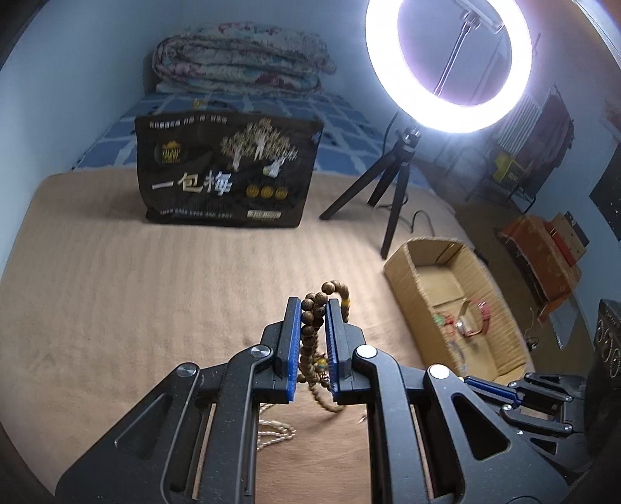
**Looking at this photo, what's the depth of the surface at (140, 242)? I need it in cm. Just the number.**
26.1

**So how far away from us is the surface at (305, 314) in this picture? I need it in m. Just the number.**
0.114

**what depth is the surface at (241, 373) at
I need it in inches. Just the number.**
2.6

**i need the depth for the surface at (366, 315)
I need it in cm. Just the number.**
29.5

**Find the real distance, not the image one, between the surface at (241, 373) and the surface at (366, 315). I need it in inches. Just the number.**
9.9

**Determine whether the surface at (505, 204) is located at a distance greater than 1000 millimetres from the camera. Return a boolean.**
true

